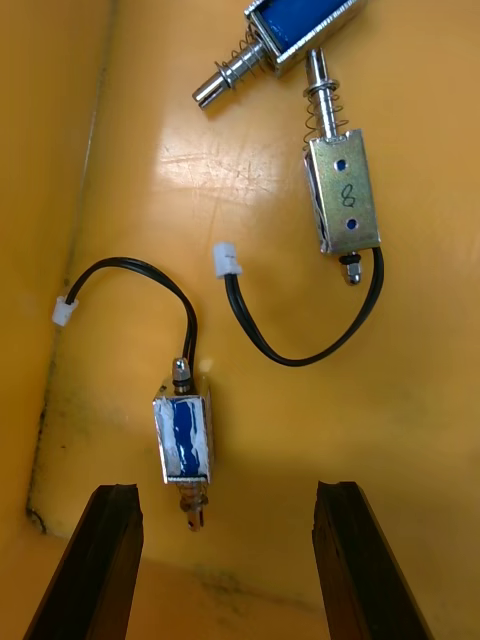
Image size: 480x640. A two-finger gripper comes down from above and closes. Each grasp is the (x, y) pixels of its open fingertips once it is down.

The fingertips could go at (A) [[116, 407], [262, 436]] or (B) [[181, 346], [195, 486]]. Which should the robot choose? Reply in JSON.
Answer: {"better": "A", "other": "finger_hits_object"}

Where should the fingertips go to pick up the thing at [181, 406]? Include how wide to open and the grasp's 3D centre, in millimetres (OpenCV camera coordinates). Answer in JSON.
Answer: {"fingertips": [[134, 443], [247, 440]], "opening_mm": 38, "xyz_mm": [-13, 44, 131]}

